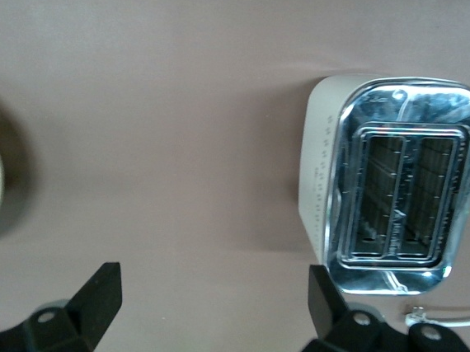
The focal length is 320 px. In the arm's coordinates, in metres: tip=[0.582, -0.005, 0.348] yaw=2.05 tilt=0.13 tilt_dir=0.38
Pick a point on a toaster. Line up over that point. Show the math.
Toaster: at (391, 149)
Spot straight below the gripper: (232, 139)
Gap right in the picture ≈ 0.178 m
Gap up in the picture ≈ 0.017 m (as if seen from straight overhead; perspective puts the point's pixel below the landing spot)
Picture right, in the arm's axes = (cos(yaw), sin(yaw)) = (cos(2.05), sin(2.05)) = (-0.461, 0.887)
Picture up, in the arm's axes = (-sin(yaw), cos(yaw)) = (-0.887, -0.461)
Move = gap right × picture right + gap up × picture up = 0.178 × (-0.461, 0.887) + 0.017 × (-0.887, -0.461) = (-0.097, 0.150) m
Target = tip + move = (0.582, -0.005) + (-0.097, 0.150) = (0.485, 0.145) m
Distance to move = √((-0.097)² + 0.150²) = 0.179 m
Lined up already (within 0.02 m)? 0.179 ≥ 0.02, so no
